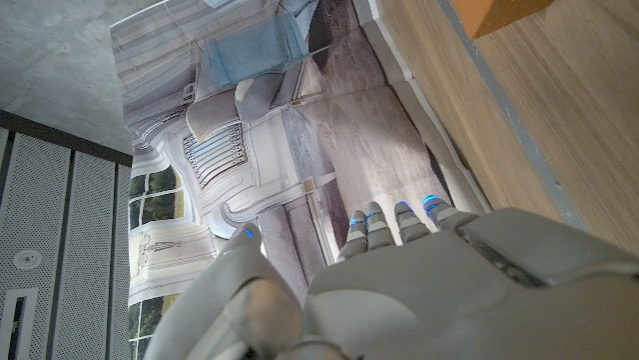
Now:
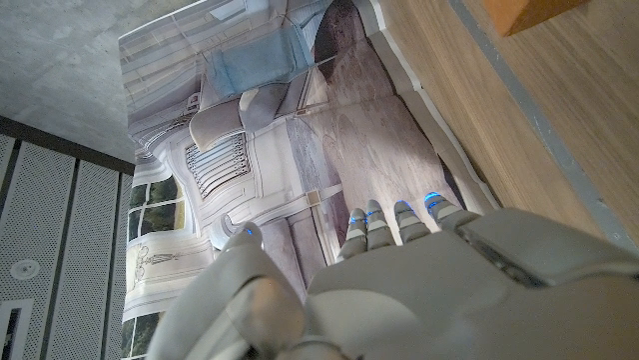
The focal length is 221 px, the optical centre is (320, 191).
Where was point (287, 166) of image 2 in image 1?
[282, 155]
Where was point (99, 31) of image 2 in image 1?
[89, 19]
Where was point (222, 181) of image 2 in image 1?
[220, 171]
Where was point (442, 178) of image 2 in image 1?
[428, 165]
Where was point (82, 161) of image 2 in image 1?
[77, 152]
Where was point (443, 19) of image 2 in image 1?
[430, 13]
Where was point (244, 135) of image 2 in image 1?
[240, 125]
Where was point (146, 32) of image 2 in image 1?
[138, 20]
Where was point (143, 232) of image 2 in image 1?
[144, 221]
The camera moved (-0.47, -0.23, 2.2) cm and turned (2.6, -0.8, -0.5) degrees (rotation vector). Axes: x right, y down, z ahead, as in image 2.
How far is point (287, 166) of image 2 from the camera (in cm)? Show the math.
Same point in image 1: (282, 155)
Lens distortion: small
Without the rotation = (282, 155) rotated by (-2.6, 0.8, 0.5) degrees = (286, 165)
Parallax in x = 286 - 287 = -1 px, too small to triangulate
Depth ≈ 45.7 cm
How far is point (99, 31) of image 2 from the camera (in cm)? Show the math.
Same point in image 1: (89, 19)
Lens distortion: small, but non-square pixels can throw off triangulation
Depth ≈ 77.3 cm
